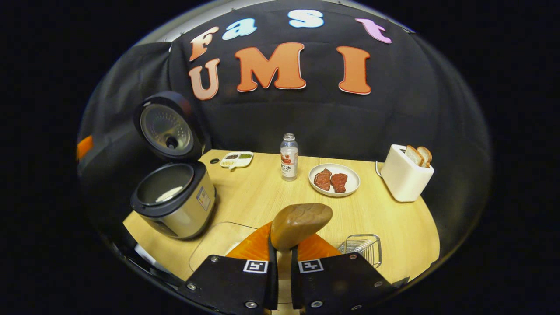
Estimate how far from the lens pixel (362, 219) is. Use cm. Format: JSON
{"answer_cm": 33.0}
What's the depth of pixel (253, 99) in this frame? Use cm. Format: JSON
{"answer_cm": 65.2}
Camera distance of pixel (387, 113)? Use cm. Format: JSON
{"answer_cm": 50.8}
